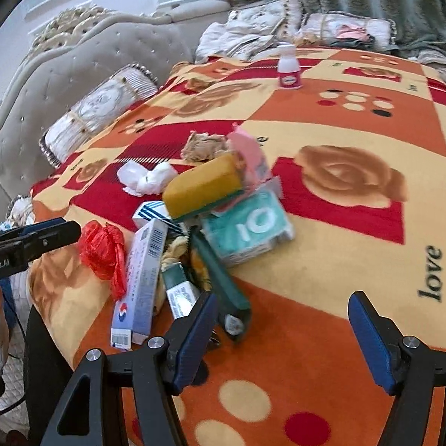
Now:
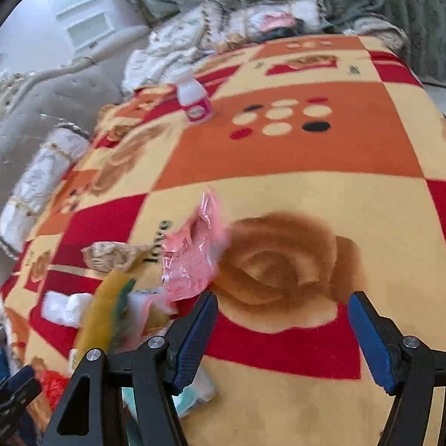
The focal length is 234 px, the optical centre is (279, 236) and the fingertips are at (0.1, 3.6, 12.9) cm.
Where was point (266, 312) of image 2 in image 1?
[341, 194]
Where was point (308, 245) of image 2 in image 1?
[372, 167]
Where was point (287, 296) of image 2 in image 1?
[356, 188]
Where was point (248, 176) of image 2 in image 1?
[331, 125]
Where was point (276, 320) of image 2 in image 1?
[348, 200]
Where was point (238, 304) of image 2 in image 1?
[321, 186]
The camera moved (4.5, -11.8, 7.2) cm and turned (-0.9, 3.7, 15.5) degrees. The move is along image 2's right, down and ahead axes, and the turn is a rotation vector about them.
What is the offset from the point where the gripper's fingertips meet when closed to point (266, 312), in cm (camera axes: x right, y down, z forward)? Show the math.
Match in image 1: (341, 194)
Lens distortion: small
With the camera's turn undone = (341, 194) rotated by (0.9, -3.7, -15.5) degrees = (312, 178)
Shift in y = 178 - 312 = -134 px
Pixels from centre = 178 - 236 = -58 px
Depth = (focal length · move down - pixels from centre · move ahead) / shift = (234 · (-11.8) - (-58) · 7.2) / (-134) = (-2761.2 - (-417.6)) / (-134) = -2343.6 / (-134) = 17.5 cm
Right of the camera ≈ -1.0 cm
Down from the camera ≈ 5.9 cm
Offset = (right, down, depth) - fingertips = (-1.0, 5.9, 17.5) - (0.1, 3.6, 12.9) = (-1.1, 2.3, 4.6) cm
Is that point where the fingertips would close? no
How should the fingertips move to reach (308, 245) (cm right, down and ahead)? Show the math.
Match in image 1: (372, 167)
Lens distortion: too large to triangulate
Estimated depth ≈ 18.8 cm
Right of the camera = (x - centre x) · depth / focal length = (308 - 279) · 18.8 / 234 = 2.3 cm
Down from the camera = (y - centre y) · depth / focal length = (245 - 236) · 18.8 / 234 = 0.7 cm
Offset = (right, down, depth) - fingertips = (2.3, 0.7, 18.8) - (0.1, 3.6, 12.9) = (2.2, -2.9, 5.9) cm
Is that point where the fingertips would close? no
